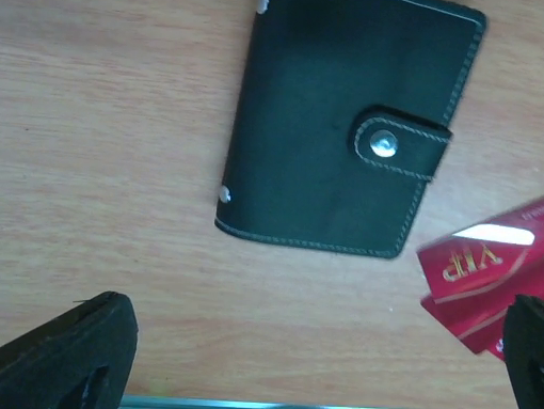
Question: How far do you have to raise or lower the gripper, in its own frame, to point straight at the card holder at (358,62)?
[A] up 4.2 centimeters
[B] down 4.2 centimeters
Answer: [A]

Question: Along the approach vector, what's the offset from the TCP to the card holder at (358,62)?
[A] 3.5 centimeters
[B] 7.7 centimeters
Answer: [B]

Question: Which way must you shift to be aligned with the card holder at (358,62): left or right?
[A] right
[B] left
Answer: [A]

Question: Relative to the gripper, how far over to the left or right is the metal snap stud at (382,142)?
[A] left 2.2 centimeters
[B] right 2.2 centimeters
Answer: [B]

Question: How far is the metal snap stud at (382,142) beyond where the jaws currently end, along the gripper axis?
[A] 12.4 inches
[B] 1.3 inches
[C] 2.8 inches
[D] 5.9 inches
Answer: [C]

